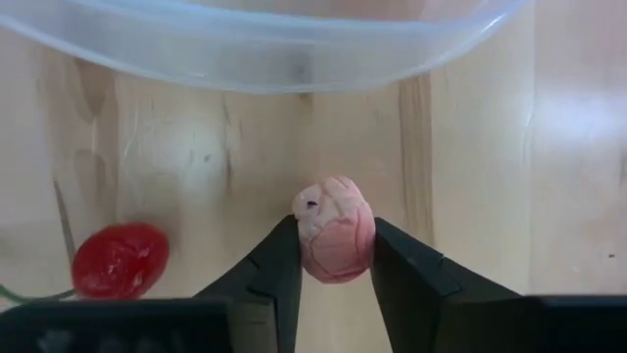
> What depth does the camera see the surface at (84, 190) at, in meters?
Roughly 0.105 meters.
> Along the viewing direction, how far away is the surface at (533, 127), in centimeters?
I'd say 12.8 centimeters.
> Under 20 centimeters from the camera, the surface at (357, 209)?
yes
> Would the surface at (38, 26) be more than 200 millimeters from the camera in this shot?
no
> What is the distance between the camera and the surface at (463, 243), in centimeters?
It's about 13.0 centimeters away.
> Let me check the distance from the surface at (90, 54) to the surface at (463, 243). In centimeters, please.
15.0 centimeters or so.
